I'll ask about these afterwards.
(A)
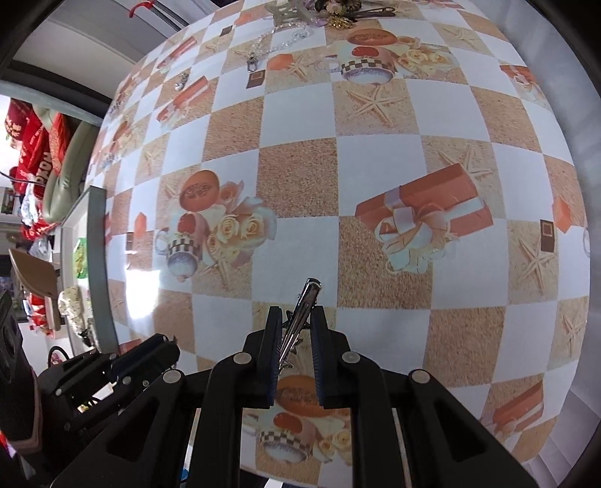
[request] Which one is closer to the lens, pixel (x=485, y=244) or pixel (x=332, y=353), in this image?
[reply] Pixel (x=332, y=353).
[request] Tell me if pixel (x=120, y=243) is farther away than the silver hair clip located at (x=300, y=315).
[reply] Yes.
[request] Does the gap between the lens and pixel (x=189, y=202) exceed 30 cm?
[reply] No.
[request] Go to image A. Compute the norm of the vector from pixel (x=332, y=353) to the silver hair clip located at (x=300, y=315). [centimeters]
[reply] Around 5.0 cm.
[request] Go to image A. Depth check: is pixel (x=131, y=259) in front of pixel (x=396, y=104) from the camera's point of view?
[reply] No.
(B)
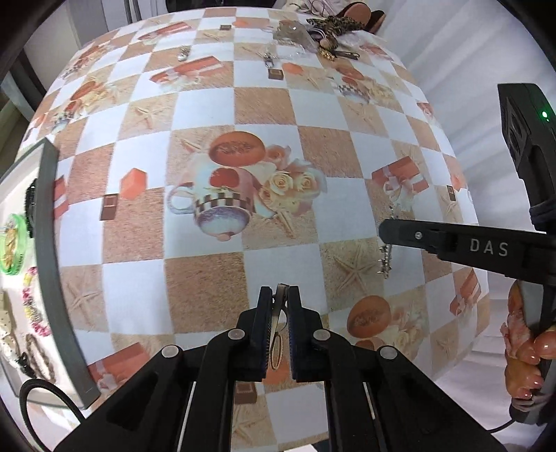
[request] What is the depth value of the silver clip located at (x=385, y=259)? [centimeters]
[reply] Around 19.4 cm.
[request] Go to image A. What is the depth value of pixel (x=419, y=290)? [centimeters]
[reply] Around 13.7 cm.
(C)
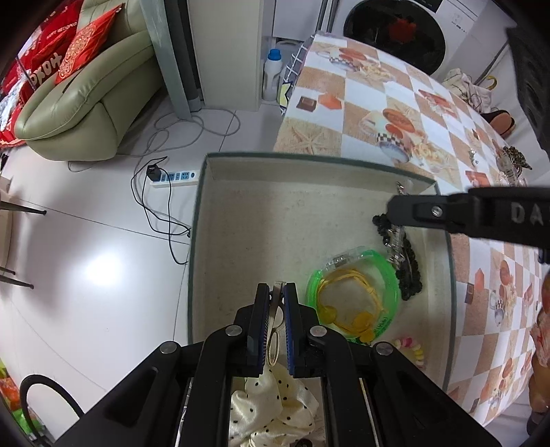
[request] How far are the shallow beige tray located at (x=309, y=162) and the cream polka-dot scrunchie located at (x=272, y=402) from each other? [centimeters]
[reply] Around 16.1 cm.
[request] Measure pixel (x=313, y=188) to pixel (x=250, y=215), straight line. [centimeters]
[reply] Around 5.9 cm.
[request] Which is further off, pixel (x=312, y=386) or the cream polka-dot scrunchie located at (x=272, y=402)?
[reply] Pixel (x=312, y=386).
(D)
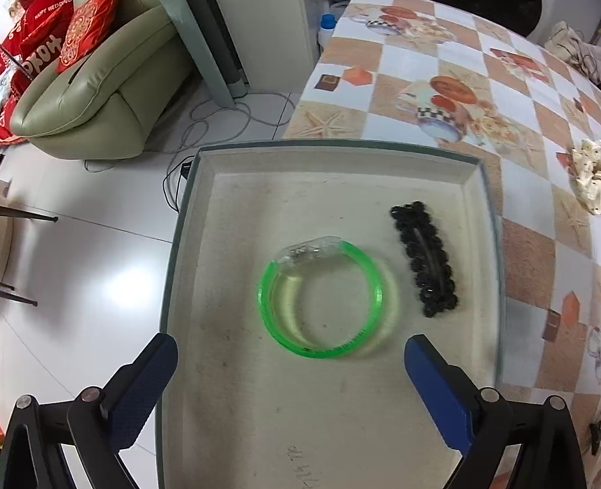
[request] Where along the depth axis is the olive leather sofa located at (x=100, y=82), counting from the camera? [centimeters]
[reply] Around 45.4 cm.
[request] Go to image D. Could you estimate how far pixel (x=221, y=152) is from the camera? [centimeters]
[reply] Around 18.6 cm.
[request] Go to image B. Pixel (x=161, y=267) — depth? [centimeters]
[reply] Around 15.2 cm.
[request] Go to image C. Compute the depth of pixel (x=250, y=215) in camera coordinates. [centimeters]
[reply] Around 16.2 cm.
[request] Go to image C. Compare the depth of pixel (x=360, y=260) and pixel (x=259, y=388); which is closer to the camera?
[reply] Pixel (x=259, y=388).
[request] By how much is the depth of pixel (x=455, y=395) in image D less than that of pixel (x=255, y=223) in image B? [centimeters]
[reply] 11.2 cm.
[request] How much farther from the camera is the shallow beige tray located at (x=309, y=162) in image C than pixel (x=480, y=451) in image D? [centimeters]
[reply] 10.9 cm.
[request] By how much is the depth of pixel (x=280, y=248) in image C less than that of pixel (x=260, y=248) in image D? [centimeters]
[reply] 3.1 cm.
